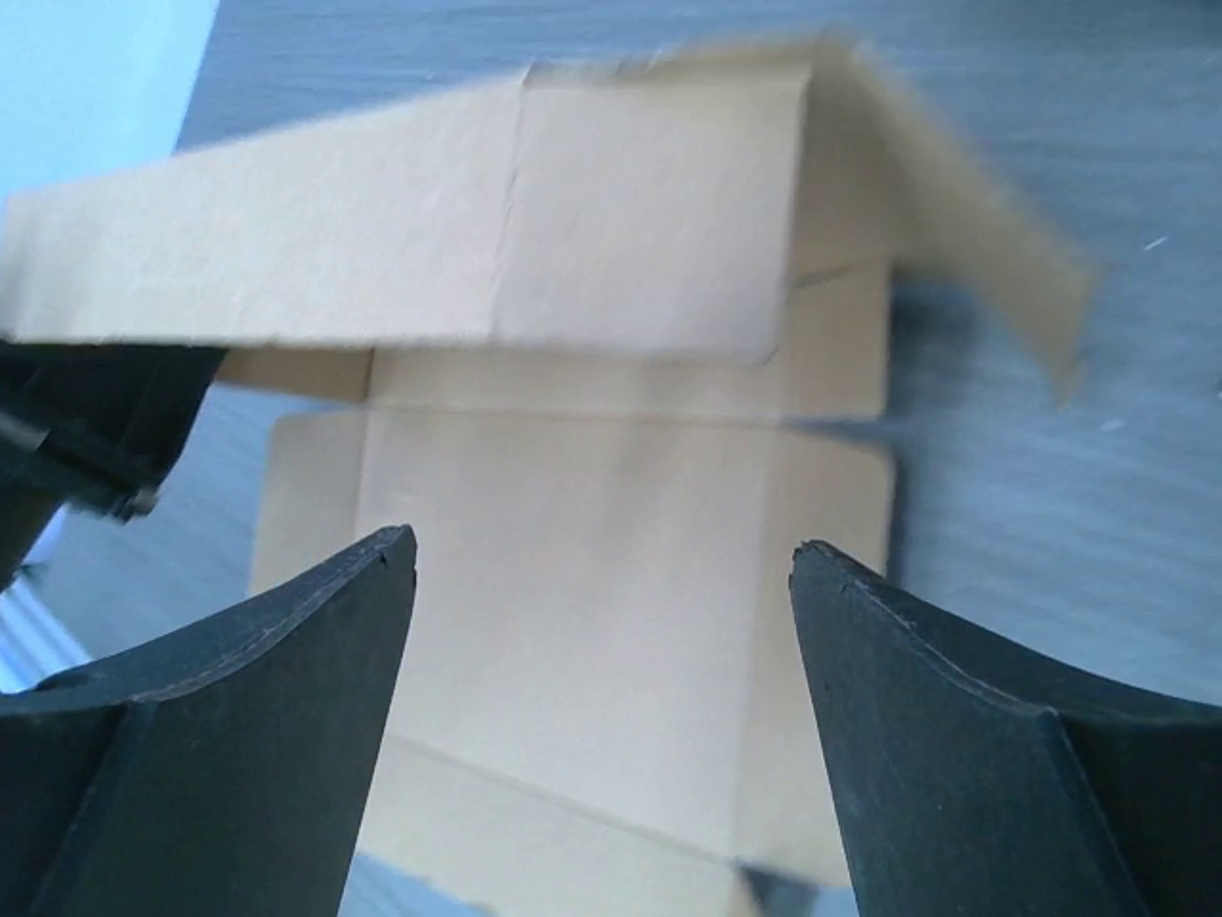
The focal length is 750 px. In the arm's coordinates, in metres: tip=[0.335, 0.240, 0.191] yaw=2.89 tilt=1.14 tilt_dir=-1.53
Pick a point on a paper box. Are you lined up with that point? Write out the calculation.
Paper box: at (579, 281)
Going straight down, the gripper lands at: (835, 573)
Offset right in the picture ~ 0.000 m
Offset up in the picture ~ 0.053 m
Picture right, in the arm's axes = (cos(yaw), sin(yaw)) = (cos(2.89), sin(2.89)) = (-0.969, 0.249)
Picture up, in the arm's axes = (-sin(yaw), cos(yaw)) = (-0.249, -0.969)
Move = offset right * picture right + offset up * picture up = 0.000 * (-0.969, 0.249) + 0.053 * (-0.249, -0.969) = (-0.013, -0.051) m
Goal = tip + move = (0.335, 0.240) + (-0.013, -0.051) = (0.322, 0.189) m
Distance to move = sqrt((-0.013)**2 + (-0.051)**2) = 0.053 m
Lined up (within 0.02 m)? 0.053 >= 0.02, so no
